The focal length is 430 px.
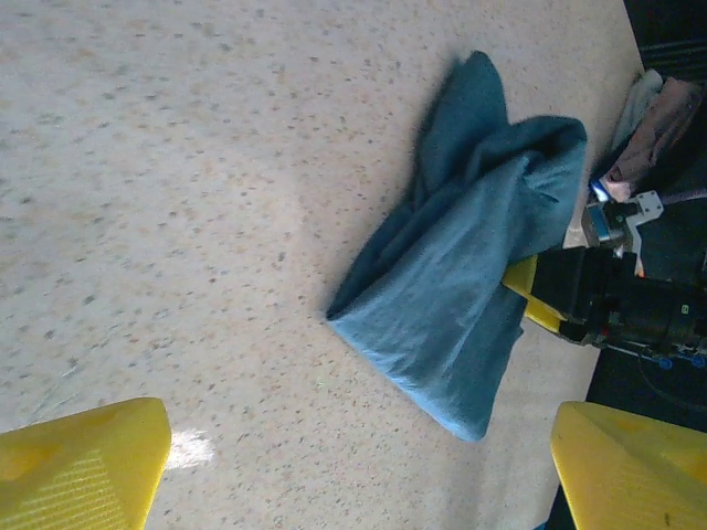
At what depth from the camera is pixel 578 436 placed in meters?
0.083

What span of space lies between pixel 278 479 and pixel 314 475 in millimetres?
31

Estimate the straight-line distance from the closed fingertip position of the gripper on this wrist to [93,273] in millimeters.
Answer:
138

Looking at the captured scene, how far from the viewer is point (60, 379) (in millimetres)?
174

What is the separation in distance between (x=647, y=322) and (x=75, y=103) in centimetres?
37.0

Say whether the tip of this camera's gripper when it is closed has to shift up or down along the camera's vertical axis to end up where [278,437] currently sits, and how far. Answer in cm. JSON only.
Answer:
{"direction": "down", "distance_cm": 7.2}

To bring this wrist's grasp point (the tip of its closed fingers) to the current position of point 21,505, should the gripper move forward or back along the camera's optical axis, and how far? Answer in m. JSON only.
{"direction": "back", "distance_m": 0.038}

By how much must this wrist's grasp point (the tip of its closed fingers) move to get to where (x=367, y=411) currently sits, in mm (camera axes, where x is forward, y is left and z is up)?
(226, -9, -75)

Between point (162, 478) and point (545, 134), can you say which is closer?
point (162, 478)

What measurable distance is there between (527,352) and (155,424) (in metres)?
0.498

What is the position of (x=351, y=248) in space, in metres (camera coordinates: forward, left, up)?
(0.273, 0.001, 0.010)

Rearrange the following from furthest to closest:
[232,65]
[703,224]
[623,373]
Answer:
1. [623,373]
2. [703,224]
3. [232,65]

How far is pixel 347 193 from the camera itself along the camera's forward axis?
26.1 centimetres

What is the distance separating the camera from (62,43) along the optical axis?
15.2 centimetres

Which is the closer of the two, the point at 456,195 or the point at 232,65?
the point at 232,65

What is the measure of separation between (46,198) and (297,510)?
24.4cm

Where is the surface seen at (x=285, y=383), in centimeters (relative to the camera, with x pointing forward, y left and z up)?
(25.8, 4.1, -7.2)

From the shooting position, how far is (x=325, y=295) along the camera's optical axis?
10.48 inches

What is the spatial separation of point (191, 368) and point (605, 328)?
0.301 meters

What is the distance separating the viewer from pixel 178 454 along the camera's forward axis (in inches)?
8.59

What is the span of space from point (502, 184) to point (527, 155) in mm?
24

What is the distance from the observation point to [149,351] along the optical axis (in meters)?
0.197

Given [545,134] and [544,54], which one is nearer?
[545,134]

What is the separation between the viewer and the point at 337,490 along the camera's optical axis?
1.031ft

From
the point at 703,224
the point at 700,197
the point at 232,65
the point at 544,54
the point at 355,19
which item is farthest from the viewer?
the point at 703,224

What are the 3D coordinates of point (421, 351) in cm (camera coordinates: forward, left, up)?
(29.7, -4.7, -6.0)

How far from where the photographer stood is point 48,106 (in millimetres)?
153
